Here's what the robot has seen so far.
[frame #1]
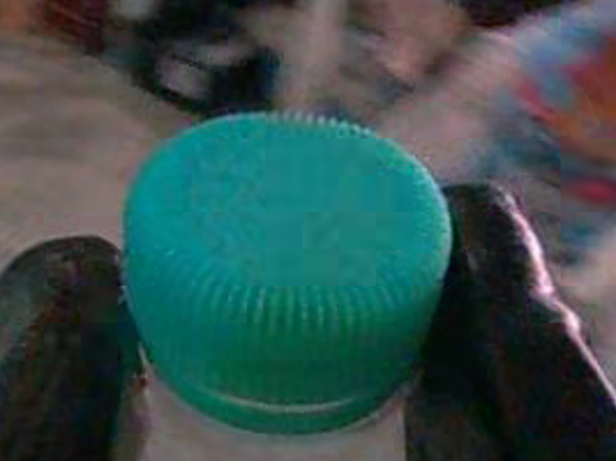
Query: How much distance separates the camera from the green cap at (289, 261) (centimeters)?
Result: 7.6 cm
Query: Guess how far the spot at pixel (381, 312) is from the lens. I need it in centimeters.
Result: 7.5 cm
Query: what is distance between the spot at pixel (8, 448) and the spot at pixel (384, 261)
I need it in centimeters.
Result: 3.3 cm
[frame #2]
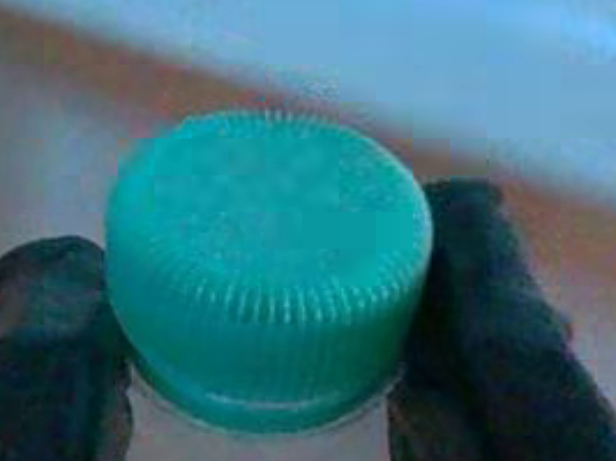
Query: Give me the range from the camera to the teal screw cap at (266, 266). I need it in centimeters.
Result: 7.7 cm
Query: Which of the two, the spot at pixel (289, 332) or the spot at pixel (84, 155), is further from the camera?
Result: the spot at pixel (84, 155)
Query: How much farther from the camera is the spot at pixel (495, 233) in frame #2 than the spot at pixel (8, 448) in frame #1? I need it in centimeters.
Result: 2.6 cm
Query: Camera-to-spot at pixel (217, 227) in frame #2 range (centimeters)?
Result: 8.0 cm
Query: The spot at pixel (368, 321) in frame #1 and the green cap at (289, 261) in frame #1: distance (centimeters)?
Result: 0.8 cm
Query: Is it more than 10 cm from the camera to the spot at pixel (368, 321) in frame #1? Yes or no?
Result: no
